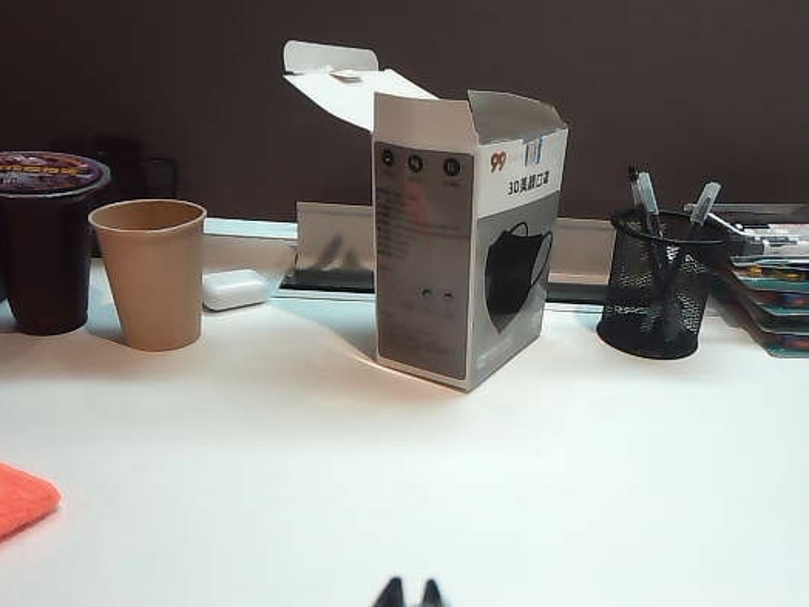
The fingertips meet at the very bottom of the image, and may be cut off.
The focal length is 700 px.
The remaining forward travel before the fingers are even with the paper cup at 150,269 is 369 mm.
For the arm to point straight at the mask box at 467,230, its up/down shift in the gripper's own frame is 82 mm down.
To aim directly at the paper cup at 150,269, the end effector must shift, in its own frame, down.
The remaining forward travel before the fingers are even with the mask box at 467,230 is 348 mm.
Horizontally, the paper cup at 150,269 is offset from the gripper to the left.
